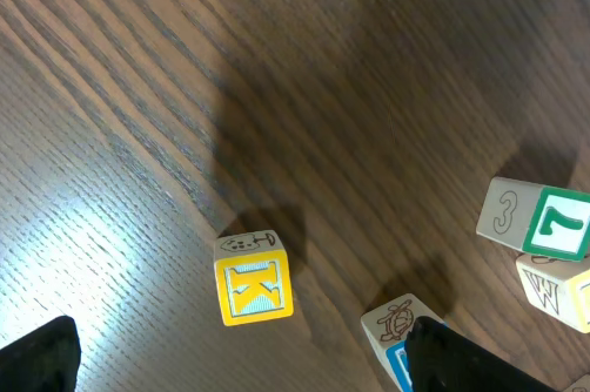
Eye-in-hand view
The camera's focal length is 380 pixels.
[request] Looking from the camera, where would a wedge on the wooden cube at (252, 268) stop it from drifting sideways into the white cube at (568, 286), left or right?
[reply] Right
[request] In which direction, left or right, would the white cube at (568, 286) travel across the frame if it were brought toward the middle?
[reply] Left
